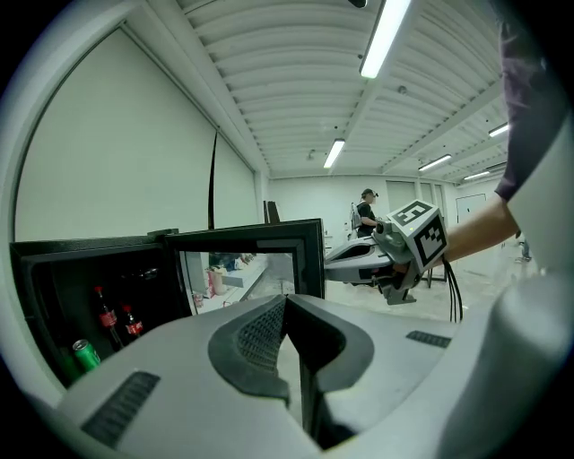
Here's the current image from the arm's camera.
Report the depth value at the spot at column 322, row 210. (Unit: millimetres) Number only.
4340
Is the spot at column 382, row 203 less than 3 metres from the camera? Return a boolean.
False
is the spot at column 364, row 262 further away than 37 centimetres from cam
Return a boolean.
False
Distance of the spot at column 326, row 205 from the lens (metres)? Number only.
4.339
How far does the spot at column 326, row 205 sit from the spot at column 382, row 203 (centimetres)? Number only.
215.8
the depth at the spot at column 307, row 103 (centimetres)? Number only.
166.6
